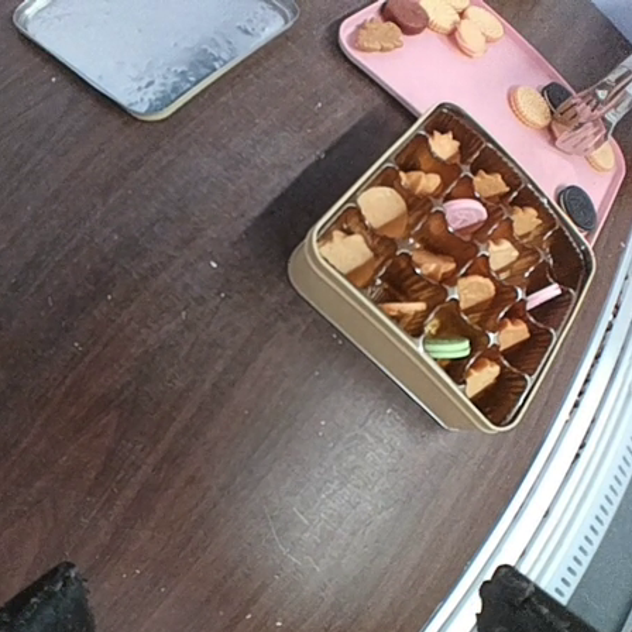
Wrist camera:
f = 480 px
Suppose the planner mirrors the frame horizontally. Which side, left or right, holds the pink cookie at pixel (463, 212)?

left

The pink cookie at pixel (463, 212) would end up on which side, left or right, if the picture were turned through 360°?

right

